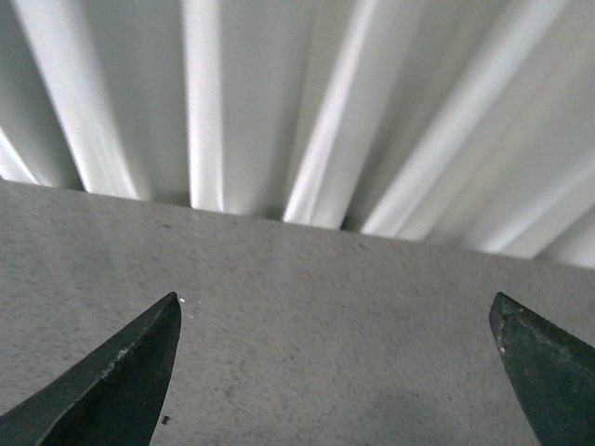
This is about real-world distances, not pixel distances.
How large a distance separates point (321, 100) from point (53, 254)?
1.216 ft

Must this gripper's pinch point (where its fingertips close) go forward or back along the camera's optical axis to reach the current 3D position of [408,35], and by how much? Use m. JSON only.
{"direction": "forward", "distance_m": 0.219}

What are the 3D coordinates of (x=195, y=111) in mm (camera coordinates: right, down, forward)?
(-111, -127, 404)

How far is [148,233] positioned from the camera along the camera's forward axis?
495 mm

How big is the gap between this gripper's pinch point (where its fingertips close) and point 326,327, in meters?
0.357

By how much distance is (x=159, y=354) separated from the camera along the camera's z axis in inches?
3.33

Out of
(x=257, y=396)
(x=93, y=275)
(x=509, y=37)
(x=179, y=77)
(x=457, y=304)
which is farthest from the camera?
(x=457, y=304)

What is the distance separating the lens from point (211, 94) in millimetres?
382

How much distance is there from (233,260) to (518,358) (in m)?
0.424

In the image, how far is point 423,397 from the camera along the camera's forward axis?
406 mm

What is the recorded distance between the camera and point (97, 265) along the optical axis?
0.452 metres

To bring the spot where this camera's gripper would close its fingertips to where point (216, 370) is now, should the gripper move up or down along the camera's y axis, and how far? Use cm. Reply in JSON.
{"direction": "down", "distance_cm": 12.9}

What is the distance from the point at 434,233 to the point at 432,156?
186 millimetres

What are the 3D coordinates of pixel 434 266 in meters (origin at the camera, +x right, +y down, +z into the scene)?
(0.198, 0.055, 0.535)

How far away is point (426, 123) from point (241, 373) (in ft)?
1.137

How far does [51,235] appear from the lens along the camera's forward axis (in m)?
0.470

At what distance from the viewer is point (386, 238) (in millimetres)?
555

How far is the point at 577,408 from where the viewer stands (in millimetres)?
72

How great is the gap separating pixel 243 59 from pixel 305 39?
0.225 ft

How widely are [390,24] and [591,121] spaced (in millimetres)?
269

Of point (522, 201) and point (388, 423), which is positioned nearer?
point (388, 423)

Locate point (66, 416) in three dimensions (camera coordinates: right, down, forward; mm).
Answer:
(-37, 30, 59)

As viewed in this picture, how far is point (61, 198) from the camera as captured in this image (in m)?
0.512

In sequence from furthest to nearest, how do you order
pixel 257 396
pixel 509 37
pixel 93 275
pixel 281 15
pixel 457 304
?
pixel 457 304 → pixel 93 275 → pixel 257 396 → pixel 281 15 → pixel 509 37

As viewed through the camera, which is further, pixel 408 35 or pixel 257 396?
pixel 257 396

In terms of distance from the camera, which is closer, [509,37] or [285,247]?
[509,37]

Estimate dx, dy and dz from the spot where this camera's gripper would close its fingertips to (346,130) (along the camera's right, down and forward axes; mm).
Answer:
(43, -126, 295)
